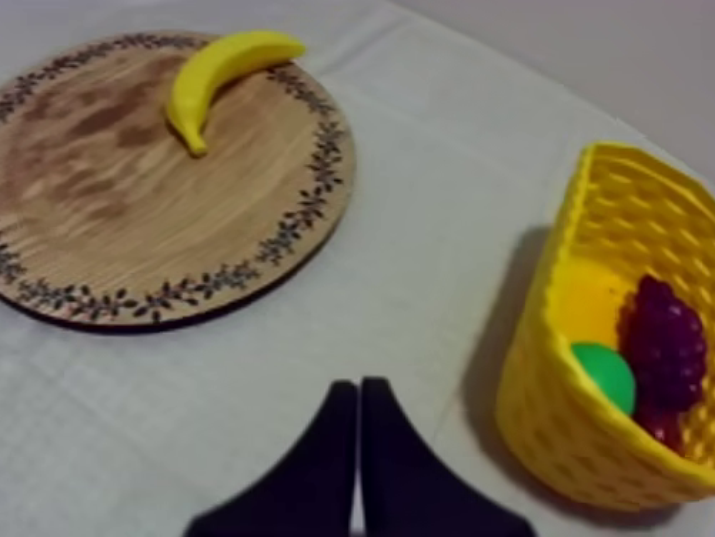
Input: Please give distance of the grapes @ [664, 336] from the spot at pixel [386, 266].
Output: About 192 millimeters.
Input: Please give distance of the basket @ [558, 416] from the spot at pixel [642, 74].
Output: About 463 millimeters.
Input: Please give distance of the spot at pixel [206, 150] from the spot at pixel [533, 446].
Output: About 289 millimeters.
Input: Please give distance of the spot at pixel [667, 482] from the spot at pixel [628, 187].
Output: About 214 millimeters.
